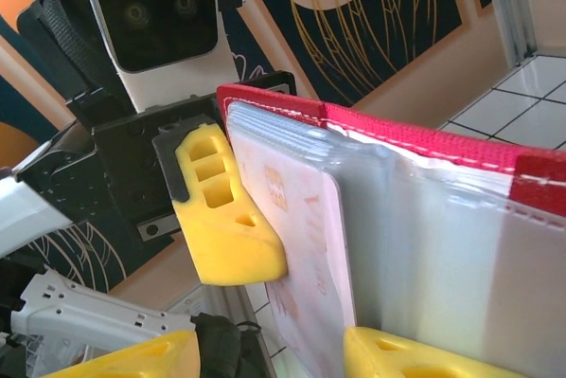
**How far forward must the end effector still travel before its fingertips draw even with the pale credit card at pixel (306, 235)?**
1.1 cm

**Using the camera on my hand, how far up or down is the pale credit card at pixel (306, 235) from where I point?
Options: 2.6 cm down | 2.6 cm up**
2.6 cm up

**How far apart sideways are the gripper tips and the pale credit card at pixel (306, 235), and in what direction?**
0.8 cm right

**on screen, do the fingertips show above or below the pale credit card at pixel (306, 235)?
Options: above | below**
below

